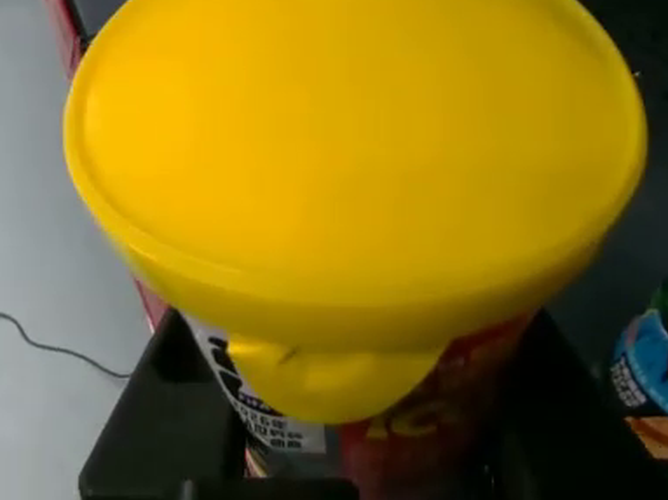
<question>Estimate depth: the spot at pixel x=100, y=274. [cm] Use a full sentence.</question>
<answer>The distance between the lens and the spot at pixel x=100, y=274 is 137 cm.</answer>
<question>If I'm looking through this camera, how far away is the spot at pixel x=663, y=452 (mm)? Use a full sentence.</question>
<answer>Looking through the camera, the spot at pixel x=663, y=452 is about 236 mm away.</answer>
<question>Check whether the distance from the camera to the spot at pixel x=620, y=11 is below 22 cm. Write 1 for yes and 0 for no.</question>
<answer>0</answer>
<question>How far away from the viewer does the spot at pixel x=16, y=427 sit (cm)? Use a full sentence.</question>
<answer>The spot at pixel x=16, y=427 is at a depth of 117 cm.</answer>
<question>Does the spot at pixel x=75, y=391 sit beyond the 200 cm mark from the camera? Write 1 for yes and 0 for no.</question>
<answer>0</answer>
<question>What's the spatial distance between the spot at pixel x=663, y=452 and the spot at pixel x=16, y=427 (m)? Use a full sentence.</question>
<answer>The actual distance between the spot at pixel x=663, y=452 and the spot at pixel x=16, y=427 is close to 1.27 m.</answer>
